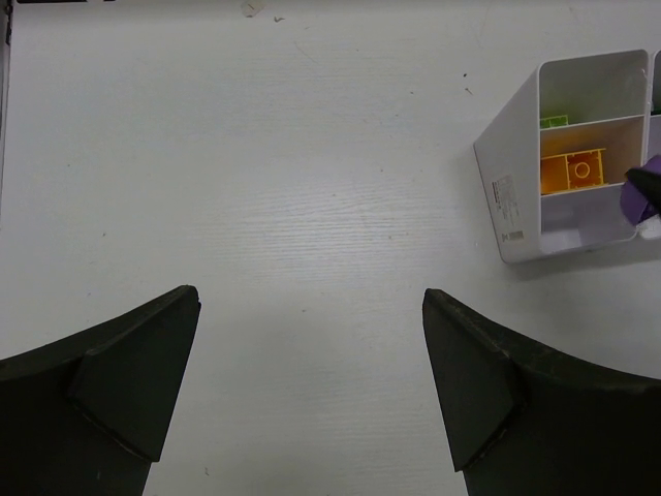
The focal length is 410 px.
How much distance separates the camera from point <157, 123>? about 437 millimeters
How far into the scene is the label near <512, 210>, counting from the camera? about 381 millimeters
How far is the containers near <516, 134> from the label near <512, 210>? about 69 millimeters
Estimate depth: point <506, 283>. about 420 millimeters
